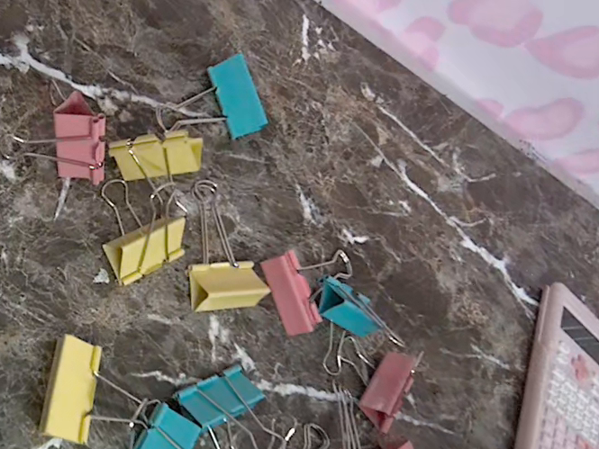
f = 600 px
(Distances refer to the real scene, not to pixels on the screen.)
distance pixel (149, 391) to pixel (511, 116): 0.494m
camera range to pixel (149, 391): 0.356m
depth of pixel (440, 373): 0.542m
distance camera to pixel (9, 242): 0.312m
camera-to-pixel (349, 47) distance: 0.564m
